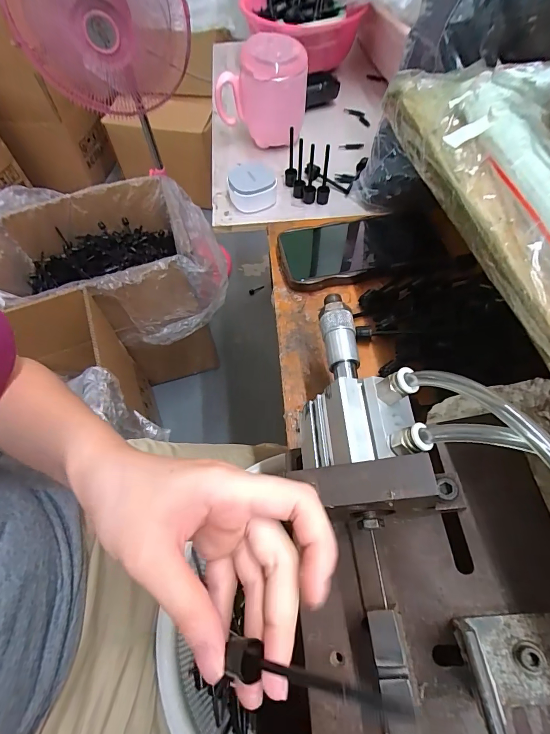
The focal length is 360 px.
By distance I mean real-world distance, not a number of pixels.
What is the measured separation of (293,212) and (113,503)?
1.250ft

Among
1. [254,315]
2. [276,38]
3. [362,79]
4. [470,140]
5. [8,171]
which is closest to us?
[470,140]

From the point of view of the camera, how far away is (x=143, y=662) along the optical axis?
1.150ft

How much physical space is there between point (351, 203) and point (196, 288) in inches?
19.33

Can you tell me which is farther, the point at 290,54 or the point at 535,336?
the point at 290,54

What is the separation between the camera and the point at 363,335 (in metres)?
0.324

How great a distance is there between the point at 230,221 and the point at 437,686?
1.431 ft

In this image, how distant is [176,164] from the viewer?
1.424 meters

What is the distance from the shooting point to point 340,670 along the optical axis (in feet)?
0.629

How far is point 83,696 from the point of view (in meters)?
0.303

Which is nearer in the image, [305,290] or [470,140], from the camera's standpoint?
[470,140]

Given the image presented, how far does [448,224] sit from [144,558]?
0.443 metres

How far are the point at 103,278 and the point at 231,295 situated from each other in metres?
0.624

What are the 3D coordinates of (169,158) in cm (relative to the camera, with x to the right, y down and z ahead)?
(-40.8, -79.6, 141.5)

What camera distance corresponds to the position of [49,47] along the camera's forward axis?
0.781m

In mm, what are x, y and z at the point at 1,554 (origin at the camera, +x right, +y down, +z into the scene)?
(-204, 140, 256)

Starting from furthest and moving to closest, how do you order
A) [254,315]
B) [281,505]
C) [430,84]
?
[254,315]
[430,84]
[281,505]

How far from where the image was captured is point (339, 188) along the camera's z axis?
1.489 feet

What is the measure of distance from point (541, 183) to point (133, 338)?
88.1cm

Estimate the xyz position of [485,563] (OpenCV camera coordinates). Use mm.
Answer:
(117, 109, 196)

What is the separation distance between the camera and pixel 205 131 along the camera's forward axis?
130.3 cm

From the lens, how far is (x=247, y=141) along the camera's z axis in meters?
0.502

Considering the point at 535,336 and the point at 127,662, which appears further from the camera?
the point at 127,662
